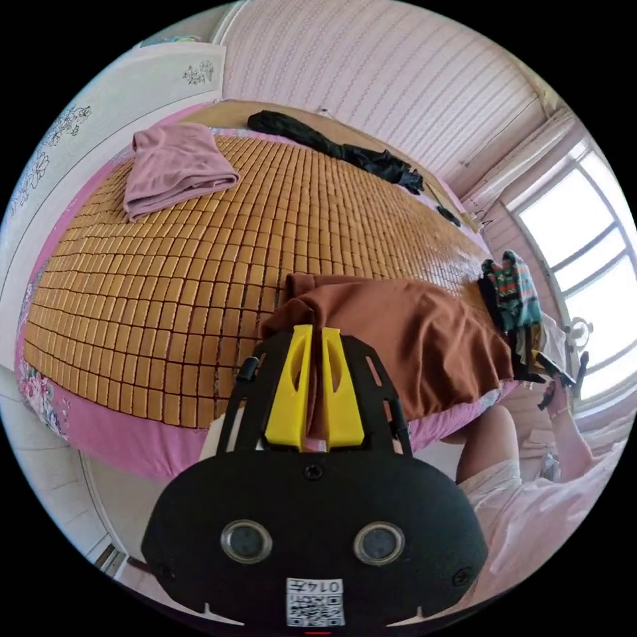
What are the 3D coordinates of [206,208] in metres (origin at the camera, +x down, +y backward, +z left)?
(-0.231, -0.286, 0.226)

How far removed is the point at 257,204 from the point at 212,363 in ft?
1.06

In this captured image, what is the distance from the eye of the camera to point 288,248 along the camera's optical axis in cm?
32.2

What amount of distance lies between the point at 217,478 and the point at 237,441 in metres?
0.02

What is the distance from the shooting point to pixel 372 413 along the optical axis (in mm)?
69

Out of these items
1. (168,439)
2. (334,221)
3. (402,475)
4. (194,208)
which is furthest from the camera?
(334,221)

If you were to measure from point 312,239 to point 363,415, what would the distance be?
35.1cm

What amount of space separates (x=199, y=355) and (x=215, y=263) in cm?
14.4

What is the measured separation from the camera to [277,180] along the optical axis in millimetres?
381

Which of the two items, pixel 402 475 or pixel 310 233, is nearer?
pixel 402 475

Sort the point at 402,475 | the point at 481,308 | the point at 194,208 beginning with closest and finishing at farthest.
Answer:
the point at 402,475 < the point at 194,208 < the point at 481,308

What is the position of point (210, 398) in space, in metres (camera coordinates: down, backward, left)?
(0.093, -0.202, 0.139)

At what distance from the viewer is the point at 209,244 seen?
26.6cm

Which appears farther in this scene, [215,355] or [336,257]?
[336,257]

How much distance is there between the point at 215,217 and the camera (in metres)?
0.29

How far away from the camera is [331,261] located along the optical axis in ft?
1.15

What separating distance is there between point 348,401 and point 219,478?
56mm

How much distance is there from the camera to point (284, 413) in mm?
68

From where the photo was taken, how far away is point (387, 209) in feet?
1.75

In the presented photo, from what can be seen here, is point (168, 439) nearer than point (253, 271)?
Yes

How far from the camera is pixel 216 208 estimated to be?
29.6 centimetres

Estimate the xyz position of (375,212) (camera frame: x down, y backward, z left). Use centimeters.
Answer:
(-34.0, -49.1, -16.9)
